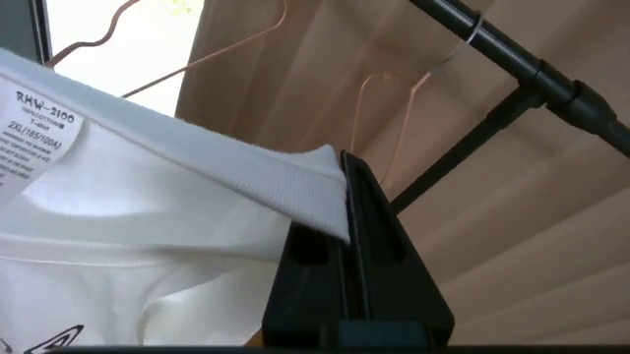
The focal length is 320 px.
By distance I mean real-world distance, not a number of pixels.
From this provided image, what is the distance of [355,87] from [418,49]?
132mm

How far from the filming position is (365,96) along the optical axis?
62.2 centimetres

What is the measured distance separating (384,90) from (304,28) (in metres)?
0.185

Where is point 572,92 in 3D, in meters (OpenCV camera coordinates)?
(0.246, -0.079, 0.293)

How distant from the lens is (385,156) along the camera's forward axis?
0.736 m

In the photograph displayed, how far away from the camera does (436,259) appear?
962mm

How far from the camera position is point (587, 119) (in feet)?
0.982

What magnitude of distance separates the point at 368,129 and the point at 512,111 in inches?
14.74

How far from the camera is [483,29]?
0.286 m

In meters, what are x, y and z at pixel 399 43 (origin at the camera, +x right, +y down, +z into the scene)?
(0.147, -0.224, 0.529)

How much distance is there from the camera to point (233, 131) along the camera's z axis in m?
0.814

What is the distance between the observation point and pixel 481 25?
28.6 cm

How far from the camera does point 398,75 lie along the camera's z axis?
0.569 meters

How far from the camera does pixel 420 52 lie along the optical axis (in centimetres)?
52.9

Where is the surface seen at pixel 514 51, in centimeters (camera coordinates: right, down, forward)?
(19.0, -11.7, 29.2)
